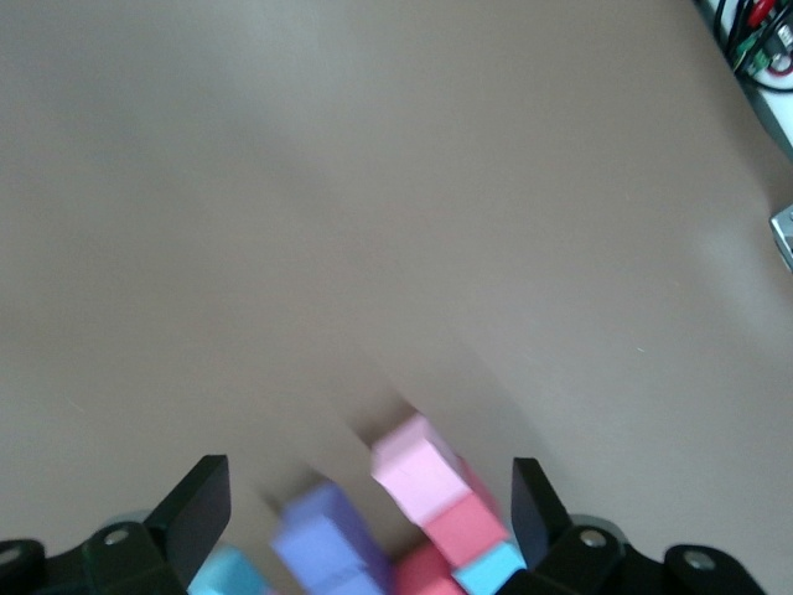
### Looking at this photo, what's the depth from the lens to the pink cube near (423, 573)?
around 0.478 meters

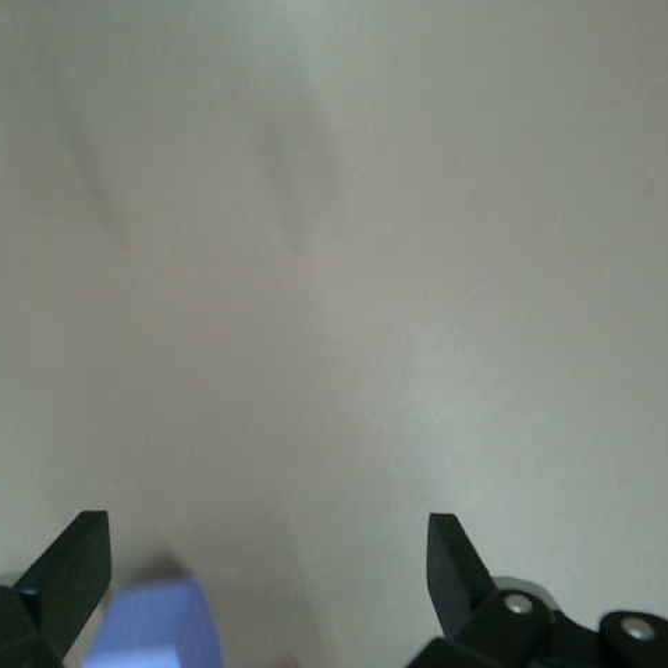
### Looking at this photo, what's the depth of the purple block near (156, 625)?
around 0.327 meters

